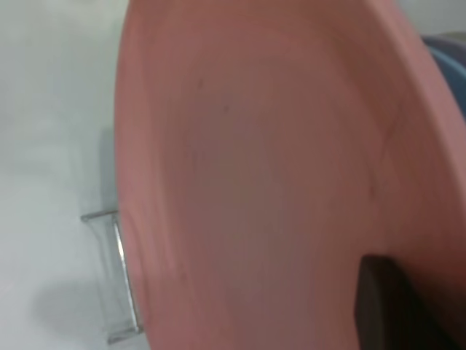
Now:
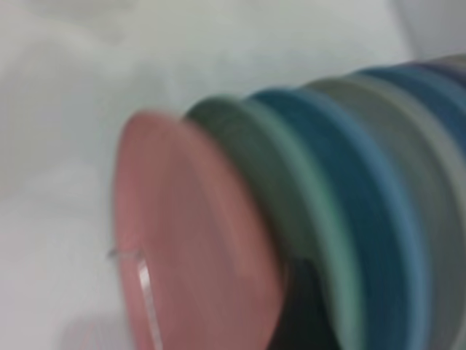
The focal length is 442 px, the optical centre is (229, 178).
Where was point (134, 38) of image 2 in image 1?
out of view
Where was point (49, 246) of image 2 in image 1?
[19, 202]
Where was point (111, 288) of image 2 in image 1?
[84, 252]
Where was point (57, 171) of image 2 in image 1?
[32, 122]
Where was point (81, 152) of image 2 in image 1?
[60, 103]
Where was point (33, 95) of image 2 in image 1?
[9, 36]
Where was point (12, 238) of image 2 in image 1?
out of view
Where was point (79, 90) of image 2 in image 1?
[61, 34]
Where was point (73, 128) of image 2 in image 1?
[52, 76]
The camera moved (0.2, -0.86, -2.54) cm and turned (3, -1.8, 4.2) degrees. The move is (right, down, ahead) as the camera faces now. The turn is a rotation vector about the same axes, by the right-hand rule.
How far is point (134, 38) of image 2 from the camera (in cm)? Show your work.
Same point in image 1: out of view, so can't triangulate
Depth ≈ 41.1 cm
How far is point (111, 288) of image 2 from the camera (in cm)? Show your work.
Same point in image 1: (84, 252)
Lens distortion: small
With the camera's turn undone = (84, 252) rotated by (-3, 1.8, -4.2) degrees = (104, 285)
Parallax in x = 104 − 111 = -7 px, too small to triangulate
Depth ≈ 34.7 cm
